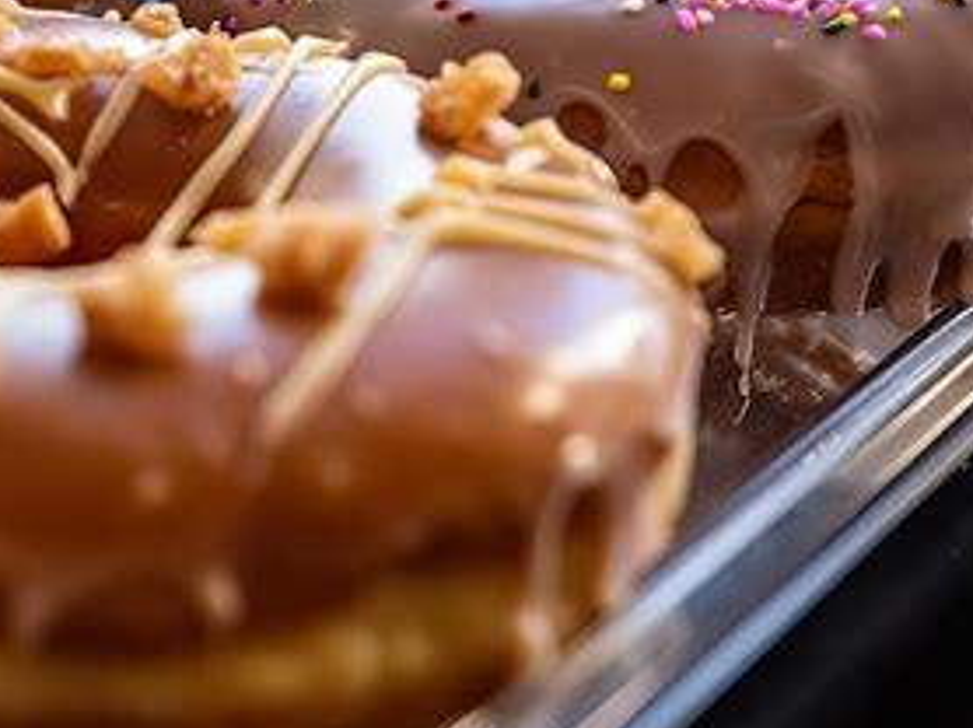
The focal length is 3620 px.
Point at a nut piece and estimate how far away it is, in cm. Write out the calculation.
Pixel: (295, 250)
Opposite edges: (194, 236), (358, 260)
Size in pixels = sqrt((358 - 194)^2 + (260 - 236)^2) = 166 px
True size: about 1.2 cm
Distance = focal length * true size / size in pixels = 3620 * 1.2 / 166 = 26.2 cm
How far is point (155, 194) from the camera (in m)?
0.302
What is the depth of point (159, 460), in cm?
25.4
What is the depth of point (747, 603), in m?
0.287
